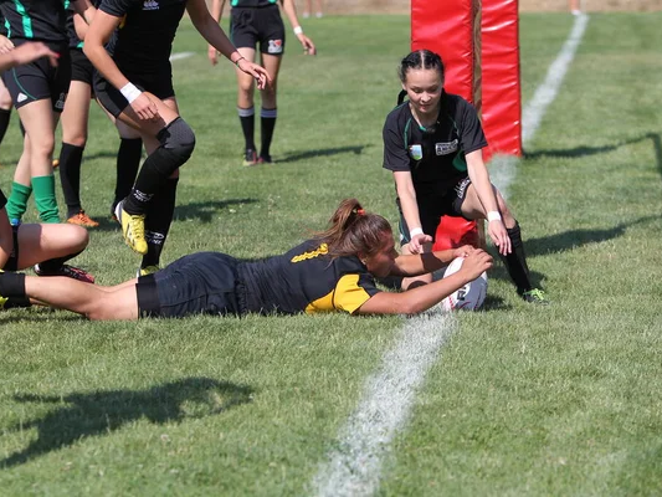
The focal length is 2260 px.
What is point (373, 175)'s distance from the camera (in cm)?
2041

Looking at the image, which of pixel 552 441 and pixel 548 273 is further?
pixel 548 273

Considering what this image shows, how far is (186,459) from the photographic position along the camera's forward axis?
760 cm

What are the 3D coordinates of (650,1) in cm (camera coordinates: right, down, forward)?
(1103, -852, 7812)

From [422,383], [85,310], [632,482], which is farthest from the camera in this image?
[85,310]

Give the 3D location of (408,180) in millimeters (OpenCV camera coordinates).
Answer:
(403, -355, 11843)

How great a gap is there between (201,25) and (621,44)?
1398 inches

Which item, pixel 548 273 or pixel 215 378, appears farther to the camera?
pixel 548 273

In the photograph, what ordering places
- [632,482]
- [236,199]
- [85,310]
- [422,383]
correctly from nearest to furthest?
[632,482]
[422,383]
[85,310]
[236,199]

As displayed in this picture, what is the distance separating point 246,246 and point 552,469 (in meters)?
7.44

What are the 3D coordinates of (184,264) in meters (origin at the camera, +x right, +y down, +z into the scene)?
(-0.73, 0.08, 11.34)

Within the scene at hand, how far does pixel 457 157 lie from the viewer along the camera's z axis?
12.5m

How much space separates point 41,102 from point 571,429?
710cm

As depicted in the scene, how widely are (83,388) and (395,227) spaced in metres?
6.88

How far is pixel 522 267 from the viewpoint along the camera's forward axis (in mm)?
12179

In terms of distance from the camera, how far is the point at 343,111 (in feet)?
96.8

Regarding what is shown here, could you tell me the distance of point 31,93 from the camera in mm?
14494

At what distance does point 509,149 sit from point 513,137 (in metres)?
0.15

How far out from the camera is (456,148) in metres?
12.2

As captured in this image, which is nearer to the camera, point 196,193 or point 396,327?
point 396,327

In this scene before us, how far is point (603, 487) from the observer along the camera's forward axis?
7.23 meters

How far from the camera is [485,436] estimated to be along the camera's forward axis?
8.01 meters

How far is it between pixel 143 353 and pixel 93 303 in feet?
3.68
